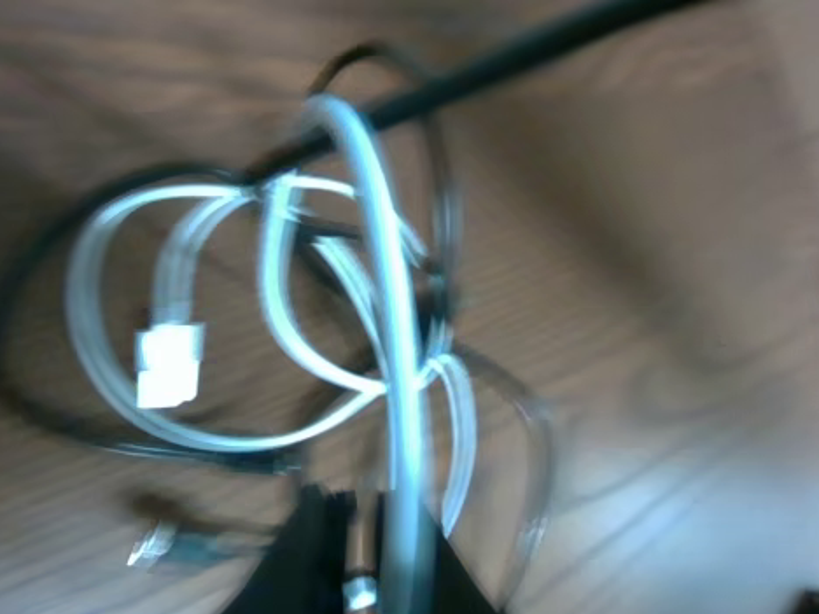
[request] Find the distance between the white plug and the camera.
a. 6.4 cm
b. 19.3 cm
c. 11.2 cm
d. 3.7 cm
[reply] b
[request] Width across the white plug, please. I need it in cm.
[reply] 2.0 cm.
